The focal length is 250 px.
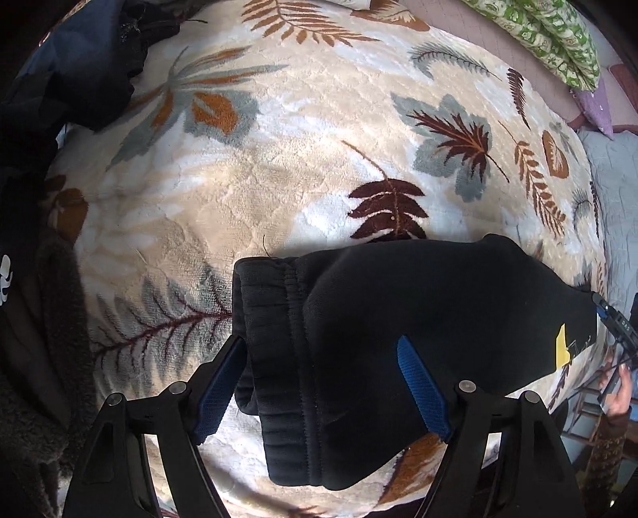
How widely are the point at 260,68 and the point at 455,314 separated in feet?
0.796

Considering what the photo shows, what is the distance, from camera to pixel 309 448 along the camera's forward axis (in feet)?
0.306

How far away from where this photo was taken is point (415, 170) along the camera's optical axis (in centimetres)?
17.5

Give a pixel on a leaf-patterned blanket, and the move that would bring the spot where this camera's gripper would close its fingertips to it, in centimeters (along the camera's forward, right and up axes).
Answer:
[279, 159], offset (1.6, -2.8, 10.8)

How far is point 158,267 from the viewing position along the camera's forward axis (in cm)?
12.5

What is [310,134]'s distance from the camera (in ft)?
0.511

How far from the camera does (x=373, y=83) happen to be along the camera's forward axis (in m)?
0.179

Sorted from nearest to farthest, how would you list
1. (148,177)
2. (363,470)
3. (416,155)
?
(363,470) → (148,177) → (416,155)

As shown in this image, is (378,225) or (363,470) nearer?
(363,470)

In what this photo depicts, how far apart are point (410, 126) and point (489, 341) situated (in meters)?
0.188

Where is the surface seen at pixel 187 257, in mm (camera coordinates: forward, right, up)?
(130, -81, 9)

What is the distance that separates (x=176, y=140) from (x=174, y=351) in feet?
0.461

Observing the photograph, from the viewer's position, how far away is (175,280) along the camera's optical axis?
0.127 metres

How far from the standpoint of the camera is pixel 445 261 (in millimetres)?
138

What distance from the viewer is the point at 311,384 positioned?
0.334 ft

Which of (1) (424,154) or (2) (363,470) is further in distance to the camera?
(1) (424,154)

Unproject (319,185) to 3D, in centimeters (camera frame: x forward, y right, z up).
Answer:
(15.1, -0.2, 5.6)

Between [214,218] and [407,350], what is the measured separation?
12.7 centimetres
